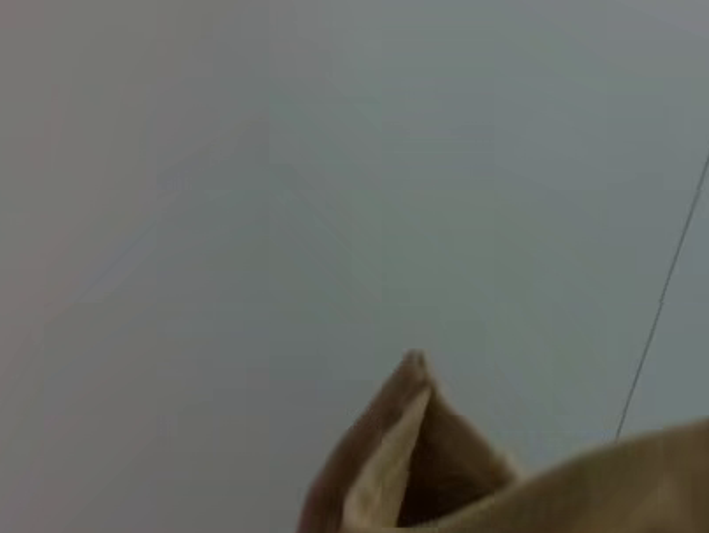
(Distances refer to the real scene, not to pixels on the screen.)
Now find how far the spot at pixel <525, 175> is from the spot at pixel <479, 217>. No need to be exact. Reply in plain English.
roughly 4 centimetres
Now find how far the spot at pixel <679, 296> is from the spot at pixel <431, 271>. No need to be exact. Reply in plain English.
roughly 18 centimetres
Now find how far the spot at pixel <92, 333> is from the spot at pixel <502, 183>. No need to be exact. Reply in plain English.
roughly 24 centimetres
depth of the spot at pixel <679, 296>
No need to be exact. Reply in plain English.
Roughly 63 centimetres from the viewpoint.
Depth reading at the spot at pixel <479, 217>? No need to be exact. Reply in plain English.
It's about 56 centimetres away.
So is the spot at pixel <502, 183> further from the camera than 100 centimetres, would you say?
No.
